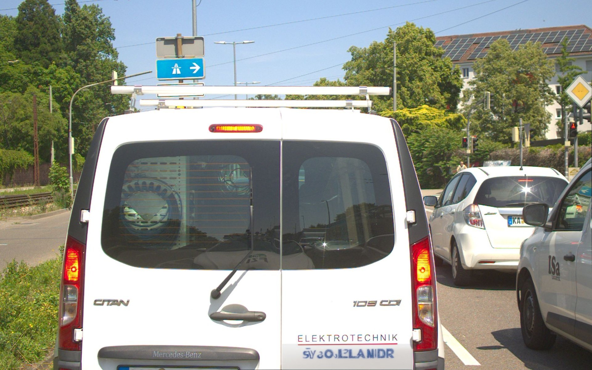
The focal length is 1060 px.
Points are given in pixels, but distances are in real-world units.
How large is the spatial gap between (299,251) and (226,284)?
1.14 feet

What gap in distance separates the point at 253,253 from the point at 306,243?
0.23m

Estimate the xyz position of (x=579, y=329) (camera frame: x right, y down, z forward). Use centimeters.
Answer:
(201, 103, 744)

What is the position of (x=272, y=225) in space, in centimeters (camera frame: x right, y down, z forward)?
(-9, 19, 448)

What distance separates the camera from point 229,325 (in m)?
4.47

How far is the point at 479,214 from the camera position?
1295 centimetres

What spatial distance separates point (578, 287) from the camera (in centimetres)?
749

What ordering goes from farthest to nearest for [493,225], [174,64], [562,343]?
[174,64], [493,225], [562,343]

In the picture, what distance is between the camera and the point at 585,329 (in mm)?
7508

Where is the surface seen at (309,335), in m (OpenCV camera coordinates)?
(0.06, 0.63, 4.39)

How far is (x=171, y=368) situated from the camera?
4366 mm

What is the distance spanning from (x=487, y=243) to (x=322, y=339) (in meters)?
8.63

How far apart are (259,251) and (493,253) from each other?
8808 mm

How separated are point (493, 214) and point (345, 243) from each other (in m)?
8.65

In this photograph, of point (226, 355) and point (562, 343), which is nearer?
point (226, 355)

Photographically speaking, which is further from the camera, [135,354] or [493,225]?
[493,225]

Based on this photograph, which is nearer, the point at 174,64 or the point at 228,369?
the point at 228,369

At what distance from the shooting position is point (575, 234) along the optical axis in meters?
7.89

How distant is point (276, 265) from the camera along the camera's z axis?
439 centimetres

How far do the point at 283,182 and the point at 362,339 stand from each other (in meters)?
0.74

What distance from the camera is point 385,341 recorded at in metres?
4.45

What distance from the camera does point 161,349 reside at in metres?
4.46

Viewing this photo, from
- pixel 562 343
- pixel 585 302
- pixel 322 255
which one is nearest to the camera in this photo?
pixel 322 255
